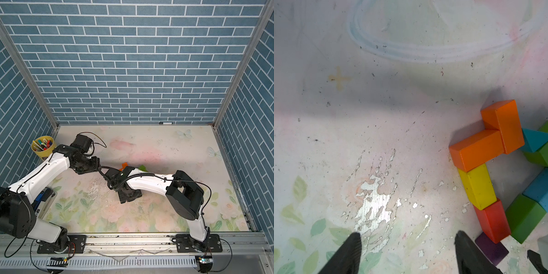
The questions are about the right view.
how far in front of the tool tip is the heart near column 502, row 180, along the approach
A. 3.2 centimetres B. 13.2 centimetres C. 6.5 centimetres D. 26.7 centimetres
B
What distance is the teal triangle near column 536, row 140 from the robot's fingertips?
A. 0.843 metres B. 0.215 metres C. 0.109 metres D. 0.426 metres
B
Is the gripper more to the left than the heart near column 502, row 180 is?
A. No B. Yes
B
